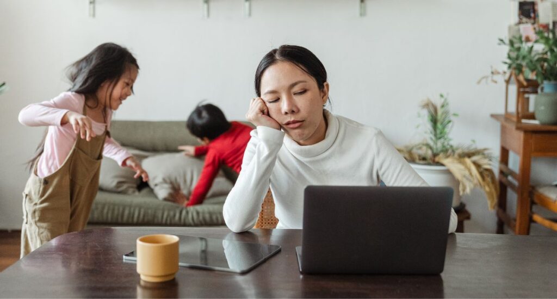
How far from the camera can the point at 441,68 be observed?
3.50 m

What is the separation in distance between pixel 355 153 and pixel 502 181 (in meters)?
2.18

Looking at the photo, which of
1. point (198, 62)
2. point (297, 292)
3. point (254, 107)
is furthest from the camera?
point (198, 62)

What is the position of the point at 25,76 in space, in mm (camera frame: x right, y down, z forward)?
(-1560, -451, 3570)

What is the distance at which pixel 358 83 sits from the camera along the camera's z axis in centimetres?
355

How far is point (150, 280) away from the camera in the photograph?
1.02 m

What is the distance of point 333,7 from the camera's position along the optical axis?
350 cm

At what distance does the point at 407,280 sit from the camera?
3.42 feet

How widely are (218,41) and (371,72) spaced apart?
3.12 feet

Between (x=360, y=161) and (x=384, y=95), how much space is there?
206cm

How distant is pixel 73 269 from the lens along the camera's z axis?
109 cm

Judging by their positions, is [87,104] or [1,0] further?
[1,0]

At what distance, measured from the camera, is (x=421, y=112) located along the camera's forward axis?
11.6 ft

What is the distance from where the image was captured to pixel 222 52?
140 inches

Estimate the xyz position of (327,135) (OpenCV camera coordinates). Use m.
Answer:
(0.13, -0.04, 1.58)

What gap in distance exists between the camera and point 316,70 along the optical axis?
1.58 m

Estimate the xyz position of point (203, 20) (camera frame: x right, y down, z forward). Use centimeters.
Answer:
(-46, -79, 354)

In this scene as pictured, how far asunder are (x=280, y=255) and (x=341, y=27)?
8.34 feet

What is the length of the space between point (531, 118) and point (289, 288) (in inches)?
98.2

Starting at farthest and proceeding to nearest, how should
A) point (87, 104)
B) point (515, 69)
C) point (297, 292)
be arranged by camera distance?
point (515, 69) > point (87, 104) > point (297, 292)

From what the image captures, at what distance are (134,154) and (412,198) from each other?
8.24 ft

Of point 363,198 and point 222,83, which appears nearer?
point 363,198

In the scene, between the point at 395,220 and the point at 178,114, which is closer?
the point at 395,220
